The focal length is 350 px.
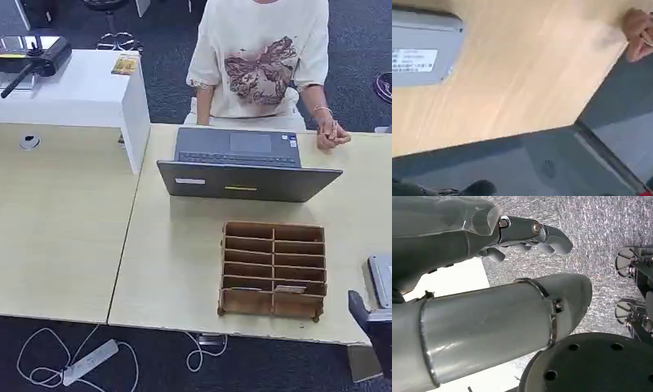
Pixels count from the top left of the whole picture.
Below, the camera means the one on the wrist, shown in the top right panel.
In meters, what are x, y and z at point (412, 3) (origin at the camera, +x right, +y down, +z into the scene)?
(-0.109, -0.093, 0.355)

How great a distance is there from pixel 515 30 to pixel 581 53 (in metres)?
0.19

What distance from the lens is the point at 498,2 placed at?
0.42 meters

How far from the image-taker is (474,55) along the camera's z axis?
457mm

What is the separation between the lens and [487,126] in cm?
59.6

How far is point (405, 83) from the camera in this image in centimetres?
38.5

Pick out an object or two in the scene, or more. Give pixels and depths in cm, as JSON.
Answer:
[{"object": "sensor", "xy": [397, 42], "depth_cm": 34.3}]

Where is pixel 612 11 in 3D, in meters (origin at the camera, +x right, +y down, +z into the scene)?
(0.154, -0.147, 0.597)

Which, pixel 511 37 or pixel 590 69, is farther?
pixel 590 69

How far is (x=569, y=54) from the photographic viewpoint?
606 millimetres

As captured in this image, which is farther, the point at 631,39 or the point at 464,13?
the point at 631,39

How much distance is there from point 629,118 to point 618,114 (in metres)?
0.37

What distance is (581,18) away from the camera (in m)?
0.55

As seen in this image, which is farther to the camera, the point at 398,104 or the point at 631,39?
the point at 631,39

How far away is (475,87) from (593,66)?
0.28 m

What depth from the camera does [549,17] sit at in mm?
505

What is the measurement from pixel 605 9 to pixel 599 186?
3.723 feet

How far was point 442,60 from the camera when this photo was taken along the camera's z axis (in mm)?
396
